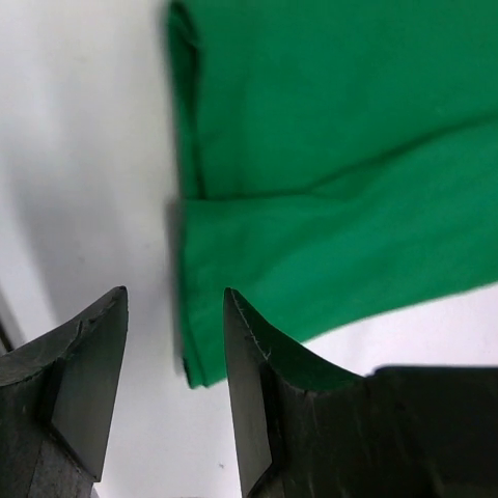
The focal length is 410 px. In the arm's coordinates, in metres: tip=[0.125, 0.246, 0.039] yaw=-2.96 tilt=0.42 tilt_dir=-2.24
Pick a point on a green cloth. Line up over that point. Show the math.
Green cloth: at (344, 127)
Where the gripper would land: (154, 252)
Offset right in the image: about 0.080 m
Offset up in the image: about 0.047 m
Image right, in the arm's axes = (cos(yaw), sin(yaw)) = (cos(-2.96), sin(-2.96)) = (-0.984, -0.181)
Image up, in the arm's axes = (-sin(yaw), cos(yaw)) = (0.181, -0.984)
Move = offset right * image right + offset up * image up = 0.080 * (-0.984, -0.181) + 0.047 * (0.181, -0.984) = (-0.070, -0.061) m
Target = tip + move = (0.125, 0.246) + (-0.070, -0.061) = (0.055, 0.185) m
Distance to move = sqrt((-0.070)^2 + (-0.061)^2) = 0.093 m
Lined up already (within 0.02 m)? 0.093 >= 0.02, so no
